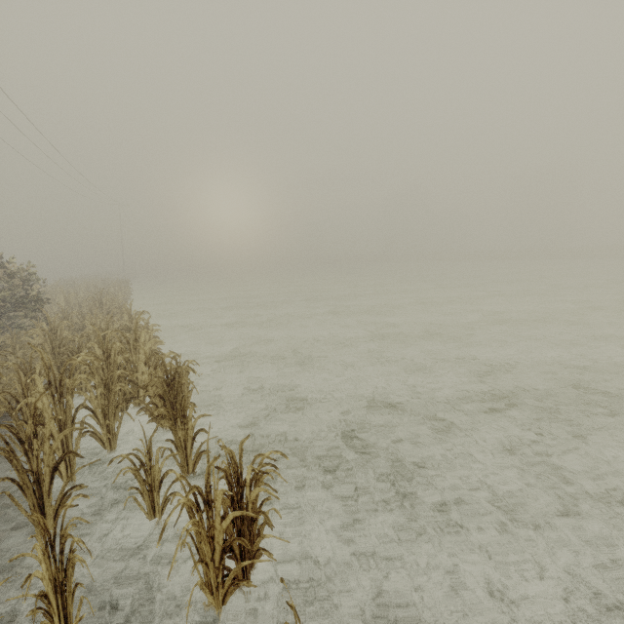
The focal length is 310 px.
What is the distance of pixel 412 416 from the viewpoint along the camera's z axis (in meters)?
5.96

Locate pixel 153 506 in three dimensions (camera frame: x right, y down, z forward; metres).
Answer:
(-1.87, 2.29, 3.67)

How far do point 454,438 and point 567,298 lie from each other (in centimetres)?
1673

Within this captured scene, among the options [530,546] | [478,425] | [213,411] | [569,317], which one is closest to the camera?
[530,546]

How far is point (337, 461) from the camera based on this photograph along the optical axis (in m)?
4.80

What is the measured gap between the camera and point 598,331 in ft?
35.6

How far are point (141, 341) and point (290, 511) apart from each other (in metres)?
4.63

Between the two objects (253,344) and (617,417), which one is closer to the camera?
(617,417)

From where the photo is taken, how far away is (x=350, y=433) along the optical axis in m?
5.53

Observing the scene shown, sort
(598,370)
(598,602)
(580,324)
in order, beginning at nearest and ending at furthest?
(598,602)
(598,370)
(580,324)

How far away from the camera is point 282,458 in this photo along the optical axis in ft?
16.2

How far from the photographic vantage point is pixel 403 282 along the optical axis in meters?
30.3

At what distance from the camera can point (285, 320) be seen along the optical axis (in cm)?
1520

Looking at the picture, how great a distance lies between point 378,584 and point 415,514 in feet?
3.29

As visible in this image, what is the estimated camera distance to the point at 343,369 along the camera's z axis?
337 inches

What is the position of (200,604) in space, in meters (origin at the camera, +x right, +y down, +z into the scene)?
(-1.04, 2.73, 2.91)

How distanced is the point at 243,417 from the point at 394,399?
3184 millimetres

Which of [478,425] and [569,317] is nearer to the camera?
[478,425]

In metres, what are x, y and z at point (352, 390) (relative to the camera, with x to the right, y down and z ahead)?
(0.94, 1.82, 7.22)

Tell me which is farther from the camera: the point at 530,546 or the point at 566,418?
the point at 566,418
